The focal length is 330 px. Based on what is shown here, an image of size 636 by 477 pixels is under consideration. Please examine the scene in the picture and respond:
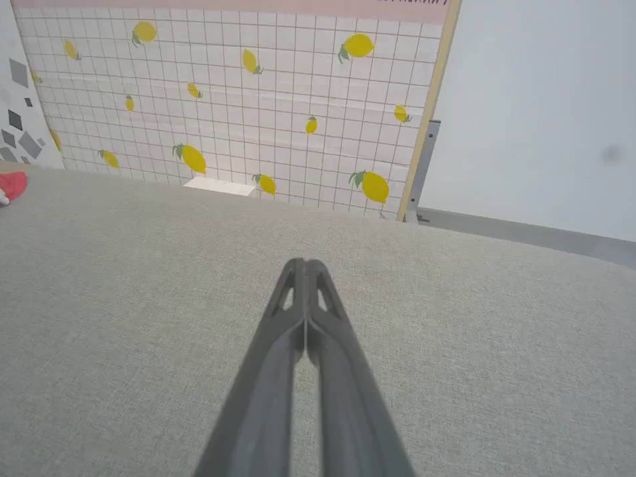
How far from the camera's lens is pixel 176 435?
20.9 cm

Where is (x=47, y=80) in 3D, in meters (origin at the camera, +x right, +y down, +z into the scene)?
(-0.884, -0.519, 0.982)

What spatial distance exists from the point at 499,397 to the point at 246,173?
2.982ft

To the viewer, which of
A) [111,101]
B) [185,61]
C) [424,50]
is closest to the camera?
[424,50]

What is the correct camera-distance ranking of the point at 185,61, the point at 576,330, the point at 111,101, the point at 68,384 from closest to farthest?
the point at 68,384 → the point at 576,330 → the point at 185,61 → the point at 111,101

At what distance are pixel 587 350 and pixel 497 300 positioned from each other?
0.084 meters

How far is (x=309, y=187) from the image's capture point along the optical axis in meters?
1.009

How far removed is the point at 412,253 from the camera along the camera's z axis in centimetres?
40.8

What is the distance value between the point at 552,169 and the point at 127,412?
1.209 m

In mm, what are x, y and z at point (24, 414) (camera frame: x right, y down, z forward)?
(-204, 123, 207)

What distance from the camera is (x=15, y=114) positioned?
1.075 meters

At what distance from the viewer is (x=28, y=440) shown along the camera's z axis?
196 mm

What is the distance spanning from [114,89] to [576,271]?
1.201 metres

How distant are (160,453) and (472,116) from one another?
1.082 meters

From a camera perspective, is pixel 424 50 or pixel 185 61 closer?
pixel 424 50

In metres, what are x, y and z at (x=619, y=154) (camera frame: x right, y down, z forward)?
(0.864, -0.240, 0.966)

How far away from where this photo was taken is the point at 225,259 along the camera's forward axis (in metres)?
0.355

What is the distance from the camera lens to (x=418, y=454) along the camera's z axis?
0.217 metres

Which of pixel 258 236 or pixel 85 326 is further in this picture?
pixel 258 236

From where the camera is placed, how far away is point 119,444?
0.201 m

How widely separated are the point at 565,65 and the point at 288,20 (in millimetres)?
731

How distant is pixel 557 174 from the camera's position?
3.363 ft
